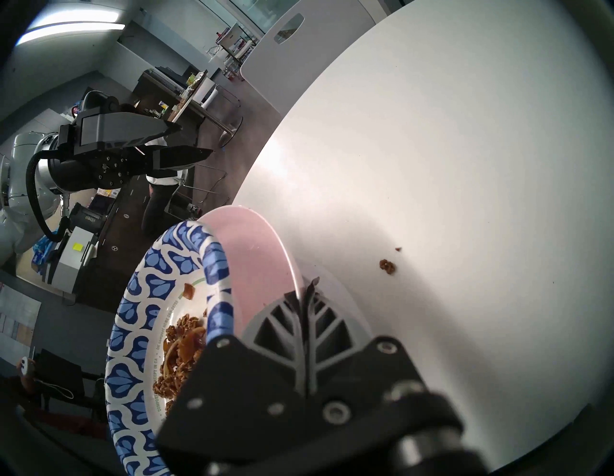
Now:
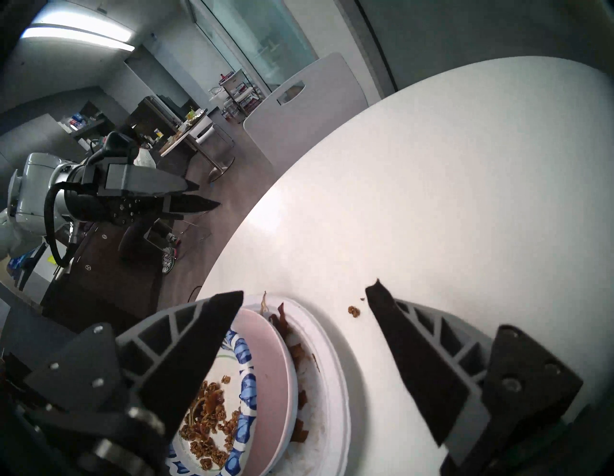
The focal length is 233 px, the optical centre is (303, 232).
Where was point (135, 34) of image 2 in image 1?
[123, 12]
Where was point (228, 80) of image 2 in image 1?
[225, 37]
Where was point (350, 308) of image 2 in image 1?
[383, 262]
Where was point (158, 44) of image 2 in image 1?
[149, 17]
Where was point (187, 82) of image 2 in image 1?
[184, 48]
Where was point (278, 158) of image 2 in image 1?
[281, 101]
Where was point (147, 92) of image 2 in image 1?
[145, 66]
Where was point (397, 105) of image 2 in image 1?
[415, 13]
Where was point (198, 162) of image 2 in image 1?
[207, 128]
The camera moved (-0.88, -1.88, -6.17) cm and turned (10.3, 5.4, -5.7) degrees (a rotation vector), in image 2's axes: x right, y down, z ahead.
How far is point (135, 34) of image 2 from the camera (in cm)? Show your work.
Same point in image 1: (123, 12)
Lens distortion: too large to triangulate
Depth by eye ≈ 374.1 cm
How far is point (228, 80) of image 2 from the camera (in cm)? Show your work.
Same point in image 1: (225, 37)
Lens distortion: too large to triangulate
Depth by eye ≈ 401.1 cm
